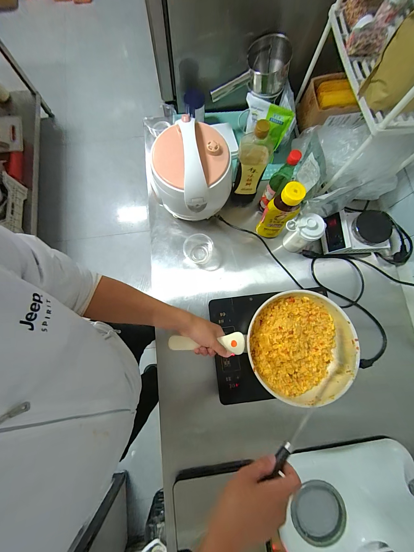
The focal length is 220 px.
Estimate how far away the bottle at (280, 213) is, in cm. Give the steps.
Opposite edges: (303, 185), (258, 234)
Real size ≈ 18.8 cm
Size in the image = √((303 - 258)² + (234 - 185)²) = 67 px
Distance = focal length × real size / size in the image = 220 × 18.8 / 67 = 61.7 cm
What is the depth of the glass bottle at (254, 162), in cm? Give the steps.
Opposite edges: (261, 119), (246, 205)
Real size ≈ 25.8 cm
Size in the image = √((261 - 246)² + (205 - 119)²) = 87 px
Distance = focal length × real size / size in the image = 220 × 25.8 / 87 = 65.2 cm
